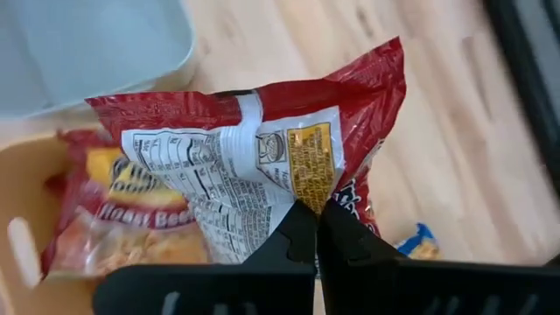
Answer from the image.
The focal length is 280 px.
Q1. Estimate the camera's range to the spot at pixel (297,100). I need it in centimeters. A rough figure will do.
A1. About 9 cm.

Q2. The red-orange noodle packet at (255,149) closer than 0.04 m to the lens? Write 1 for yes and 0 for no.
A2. 0

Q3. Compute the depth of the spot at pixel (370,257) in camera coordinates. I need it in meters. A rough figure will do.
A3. Its depth is about 0.06 m.

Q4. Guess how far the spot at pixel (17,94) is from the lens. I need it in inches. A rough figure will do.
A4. 9 in, roughly.

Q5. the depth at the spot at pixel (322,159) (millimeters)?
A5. Its depth is about 86 mm.

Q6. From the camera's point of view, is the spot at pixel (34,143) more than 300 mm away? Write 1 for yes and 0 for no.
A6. 0

